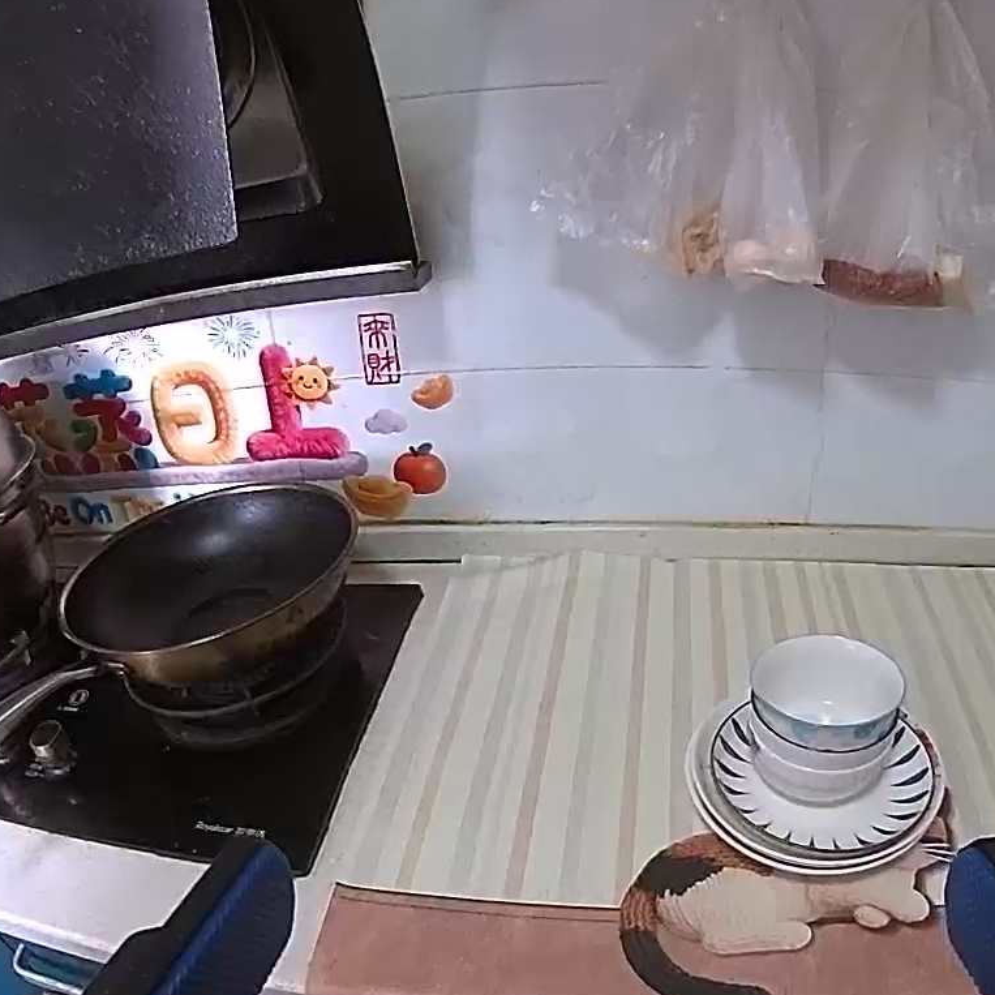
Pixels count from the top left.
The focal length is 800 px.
<question>Does the right side of the frame lie nearer to the black wok than the left side does?</question>
<answer>no</answer>
<question>If this photo were printed and then turned round through a full circle, which side would the plain white bowl at column 822, row 689 be on, left or right?</question>
<answer>right</answer>
